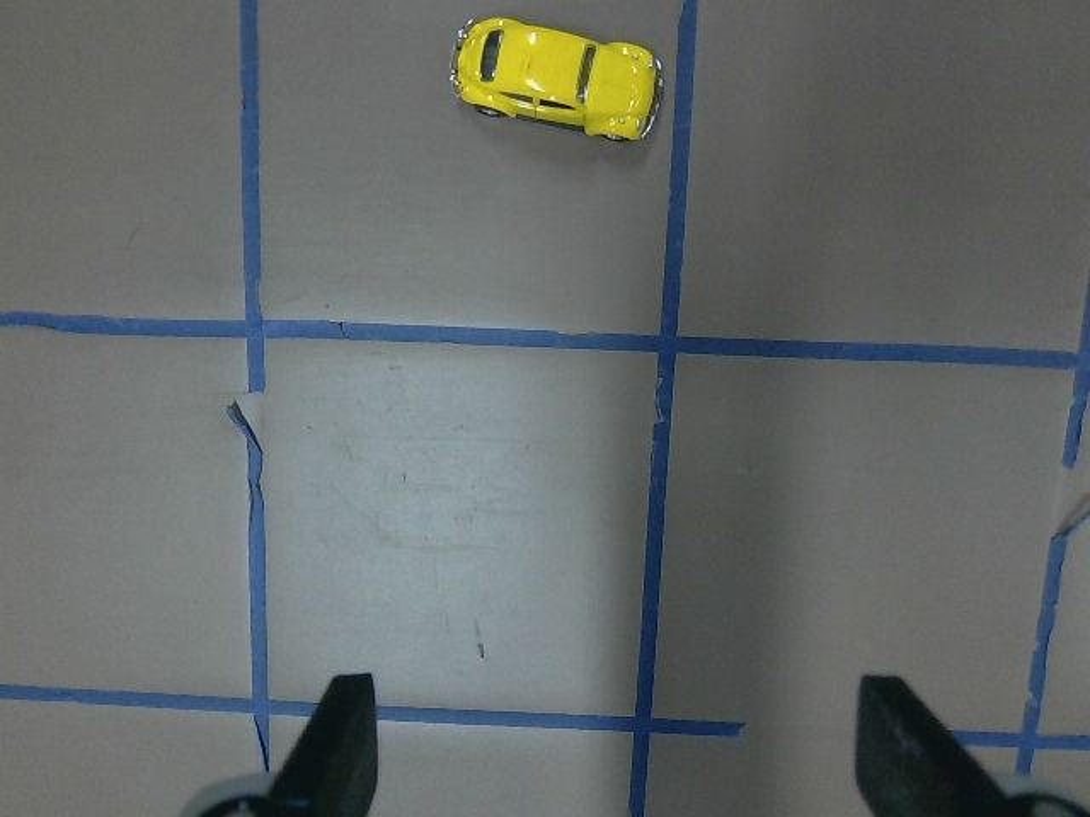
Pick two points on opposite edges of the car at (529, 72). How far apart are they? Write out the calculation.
Real size ≈ 11.5 cm
Edge pixels: (451, 57), (659, 99)
Apparent size = √((659 − 451)² + (99 − 57)²) = 212 px
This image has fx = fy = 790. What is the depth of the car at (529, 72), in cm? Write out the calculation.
Depth = focal length × real size / apparent size = 790 × 11.5 / 212 = 42.9 cm
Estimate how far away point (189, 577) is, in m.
0.492
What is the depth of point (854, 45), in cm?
43.4
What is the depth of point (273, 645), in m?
0.498
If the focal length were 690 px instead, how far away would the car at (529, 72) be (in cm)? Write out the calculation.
Depth = focal length × real size / apparent size = 690 × 11.5 / 212 = 37.4 cm
